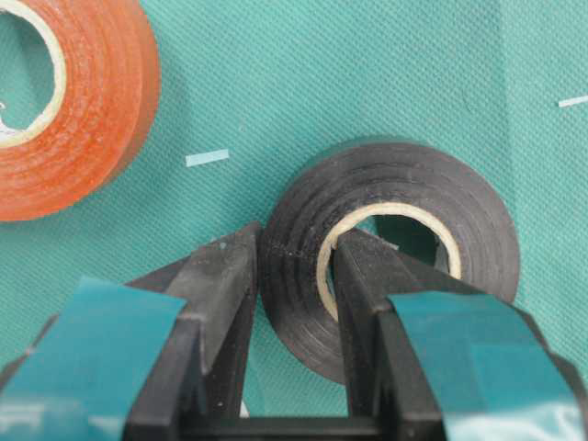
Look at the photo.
Looking through the camera, the orange roll at (65, 102) is about 5.7 inches away.
The estimated distance from the orange roll at (65, 102) to the black tape at (418, 175) is 3.5 inches.
The camera sees pixel (226, 73) at a depth of 6.3 inches.
Pixel (397, 359) lies at a distance from pixel (390, 259) of about 1.8 inches.
The black tape at (418, 175) is at a depth of 5.4 inches.
Pixel (163, 361) sits 3.0 inches from the camera.
The distance from the camera to pixel (323, 250) is 5.6 inches.
